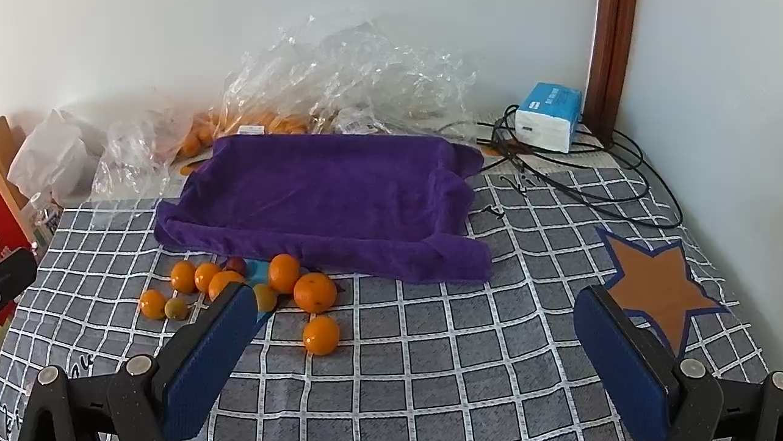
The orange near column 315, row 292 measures 3.9 centimeters across.
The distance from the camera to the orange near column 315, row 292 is 32.7 centimeters.
